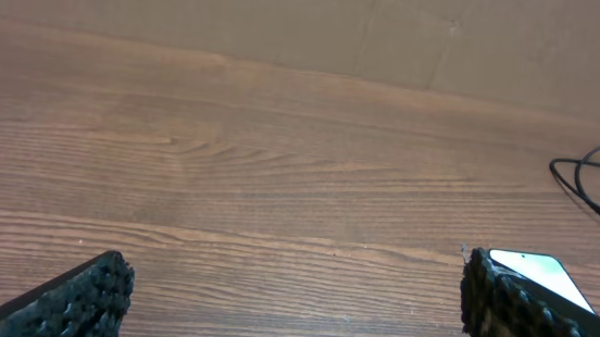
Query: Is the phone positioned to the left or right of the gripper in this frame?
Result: right
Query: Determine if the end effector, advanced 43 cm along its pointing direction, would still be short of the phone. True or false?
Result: false
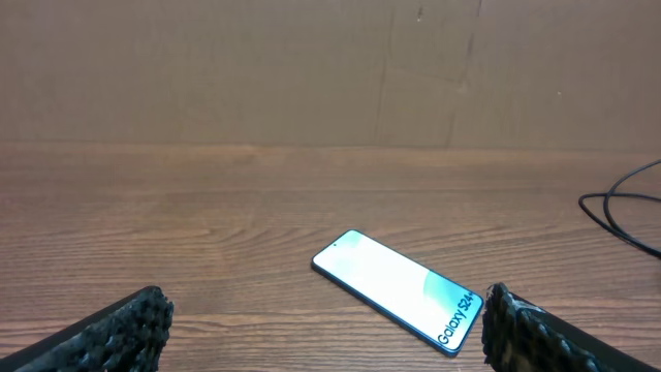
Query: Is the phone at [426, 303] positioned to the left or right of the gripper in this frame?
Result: right
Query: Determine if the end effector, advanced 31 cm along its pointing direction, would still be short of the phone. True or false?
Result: false
